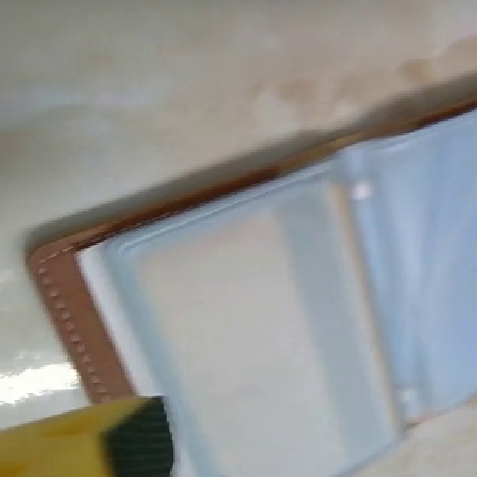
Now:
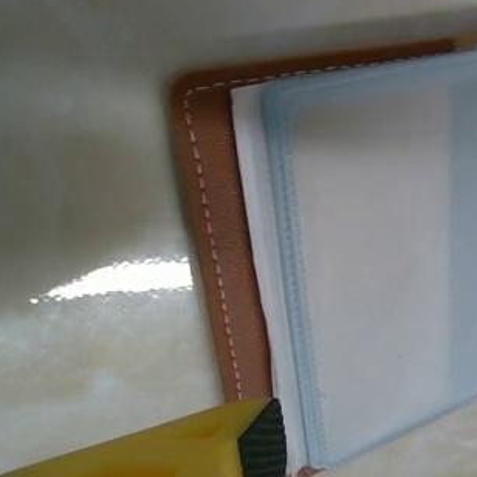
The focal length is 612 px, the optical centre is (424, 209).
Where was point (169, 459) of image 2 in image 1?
on the gripper
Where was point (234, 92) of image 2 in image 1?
[79, 254]
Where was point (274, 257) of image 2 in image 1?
[149, 372]
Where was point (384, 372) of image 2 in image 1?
[278, 448]
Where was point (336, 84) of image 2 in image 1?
[171, 228]
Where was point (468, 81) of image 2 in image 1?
[292, 199]
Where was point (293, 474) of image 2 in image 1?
out of view
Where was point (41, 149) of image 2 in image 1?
out of view
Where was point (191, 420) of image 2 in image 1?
on the gripper
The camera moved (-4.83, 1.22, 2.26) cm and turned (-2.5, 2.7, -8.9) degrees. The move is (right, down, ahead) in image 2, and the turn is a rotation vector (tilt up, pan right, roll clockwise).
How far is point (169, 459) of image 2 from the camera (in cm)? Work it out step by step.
Match in image 1: it moves with the camera, so can't triangulate
Depth ≈ 7.2 cm
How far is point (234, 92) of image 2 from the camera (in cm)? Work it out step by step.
Match in image 1: (79, 254)
Lens distortion: too large to triangulate
Depth ≈ 10.7 cm
